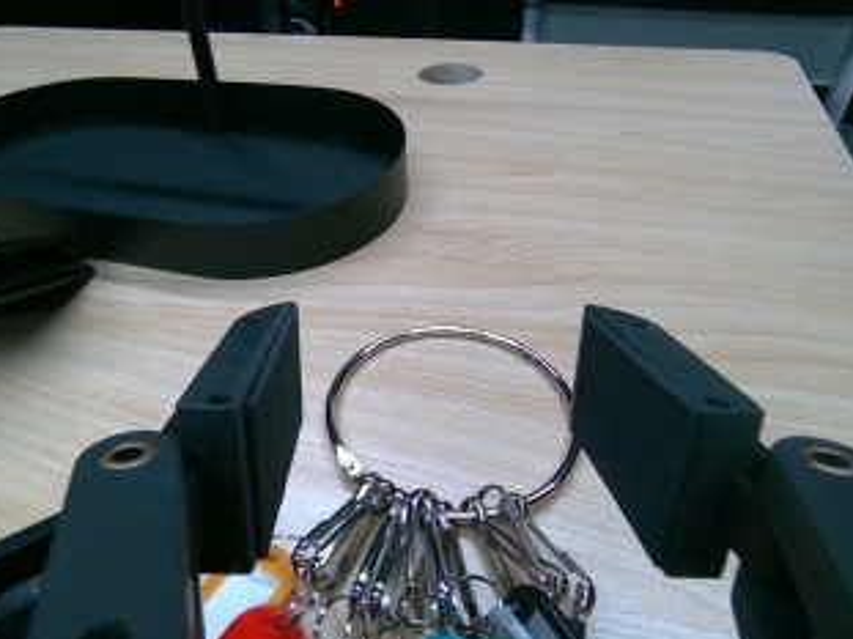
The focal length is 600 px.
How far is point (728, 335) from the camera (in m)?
0.227
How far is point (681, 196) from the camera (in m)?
0.305
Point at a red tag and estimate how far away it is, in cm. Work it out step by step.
Pixel: (261, 621)
Opposite edges: (226, 632), (303, 632)
Span in pixels = 303 - 226 = 77 px
True span ≈ 1.9 cm
Distance = focal length × true span / span in pixels = 600 × 1.9 / 77 = 14.8 cm
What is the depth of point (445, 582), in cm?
15.3
